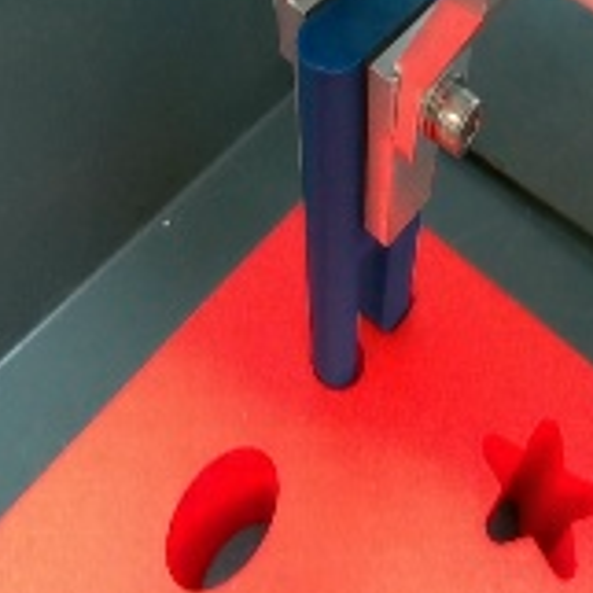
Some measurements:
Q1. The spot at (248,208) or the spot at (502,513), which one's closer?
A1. The spot at (502,513).

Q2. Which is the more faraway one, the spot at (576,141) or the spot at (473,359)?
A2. The spot at (576,141).

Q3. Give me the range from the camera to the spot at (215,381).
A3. 19.2 centimetres.

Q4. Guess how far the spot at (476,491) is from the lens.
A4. 17.0 centimetres.

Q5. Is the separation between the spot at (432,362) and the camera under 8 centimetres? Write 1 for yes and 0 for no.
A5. 0

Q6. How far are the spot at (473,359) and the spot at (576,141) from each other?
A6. 12.9 centimetres.

